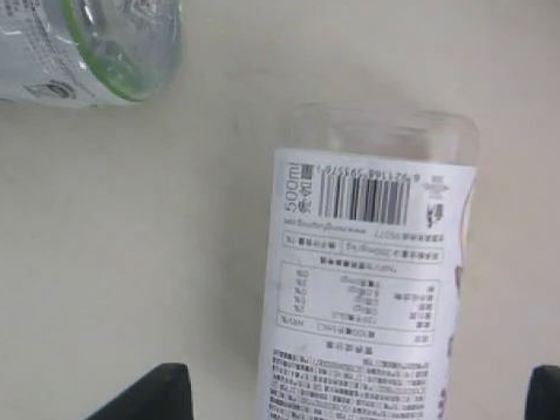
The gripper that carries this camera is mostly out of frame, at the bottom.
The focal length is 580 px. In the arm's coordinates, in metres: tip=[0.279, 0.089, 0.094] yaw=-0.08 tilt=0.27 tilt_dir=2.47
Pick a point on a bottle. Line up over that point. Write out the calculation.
Bottle: pixel (374, 189)
Spot straight below the gripper: (394, 336)
Offset right in the image ≈ -0.007 m
Offset up in the image ≈ 0.041 m
Image right, in the arm's axes = (cos(yaw), sin(yaw)) = (cos(-0.08), sin(-0.08)) = (0.997, -0.080)
Image up, in the arm's axes = (-sin(yaw), cos(yaw)) = (0.080, 0.997)
Move = offset right · image right + offset up · image up = -0.007 · (0.997, -0.080) + 0.041 · (0.080, 0.997) = (-0.004, 0.041) m
Target = tip + move = (0.279, 0.089) + (-0.004, 0.041) = (0.275, 0.130) m
Distance to move = √((-0.004)² + 0.041²) = 0.041 m
Lined up already (within 0.02 m)? 0.041 ≥ 0.02, so no
